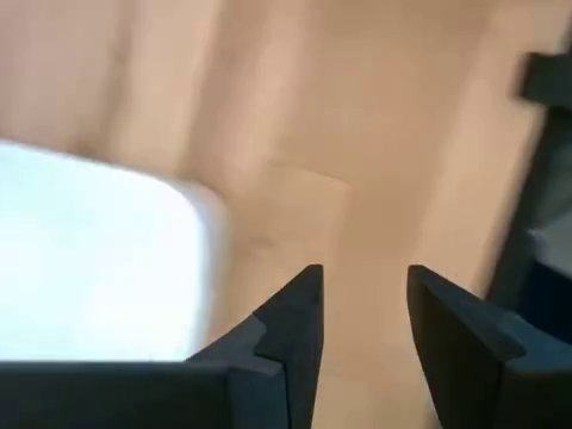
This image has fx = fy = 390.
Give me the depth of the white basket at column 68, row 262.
Approximately 8.7 inches.
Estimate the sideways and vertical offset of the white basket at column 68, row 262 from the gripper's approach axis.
Left: 6.3 inches, down: 1.8 inches.
